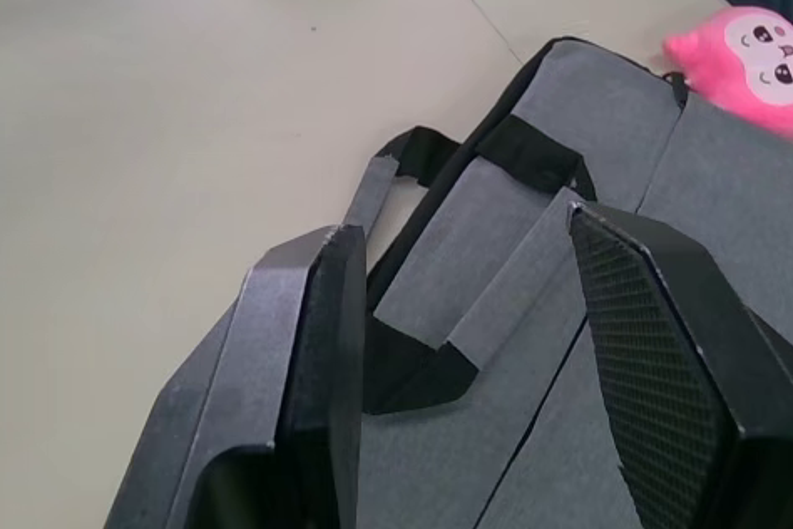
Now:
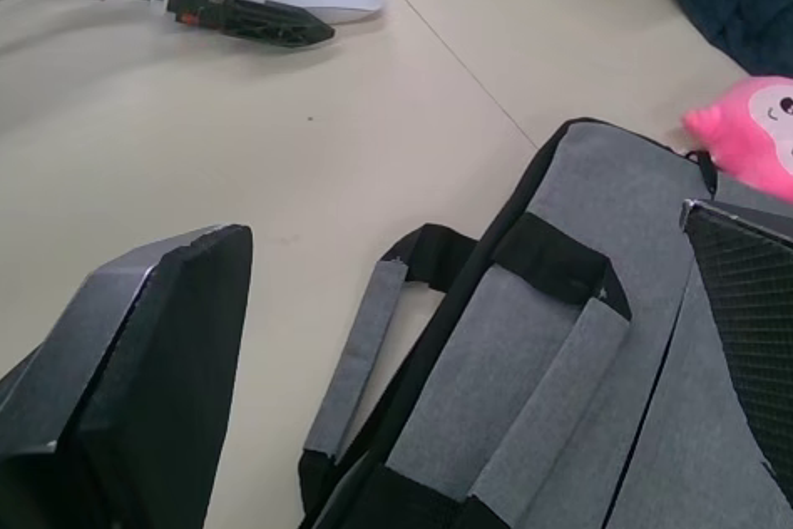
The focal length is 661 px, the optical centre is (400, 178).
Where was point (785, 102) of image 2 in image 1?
[758, 30]
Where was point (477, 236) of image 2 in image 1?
[462, 140]
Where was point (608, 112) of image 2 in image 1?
[592, 32]
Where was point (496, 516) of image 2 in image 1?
[466, 360]
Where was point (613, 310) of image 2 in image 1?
[581, 198]
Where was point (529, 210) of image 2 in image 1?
[513, 112]
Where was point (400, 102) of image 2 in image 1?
[397, 15]
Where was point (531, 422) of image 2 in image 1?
[501, 286]
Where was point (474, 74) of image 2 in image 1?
out of view
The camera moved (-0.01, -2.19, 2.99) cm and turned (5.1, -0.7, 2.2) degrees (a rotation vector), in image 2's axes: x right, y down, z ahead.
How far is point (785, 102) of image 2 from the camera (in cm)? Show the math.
In image 1: (758, 30)
Lens distortion: small
Corrected for the turn = (758, 30) rotated by (-5.1, 0.7, -2.2) degrees = (758, 76)
Parallax in x = 758 - 785 = -27 px
Pixels from centre = 758 - 400 = 358 px
Depth = (focal length * move right - pixels from centre * move ahead) / parallax = (661 * (-0.01) - 358 * 2.99) / (-27) = (-6.61 - 1070.42) / (-27) = -1077.03 / (-27) = 39.9 cm
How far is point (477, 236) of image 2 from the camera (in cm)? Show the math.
In image 1: (462, 140)
Lens distortion: small
Corrected for the turn = (462, 140) rotated by (-5.1, 0.7, -2.2) degrees = (470, 196)
Parallax in y = 196 - 236 = -40 px
Pixels from centre = 196 - 178 = 18 px
Depth = (focal length * move down - pixels from centre * move ahead) / parallax = (661 * (-2.19) - 18 * 2.99) / (-40) = (-1447.59 - 53.82) / (-40) = -1501.41 / (-40) = 37.5 cm
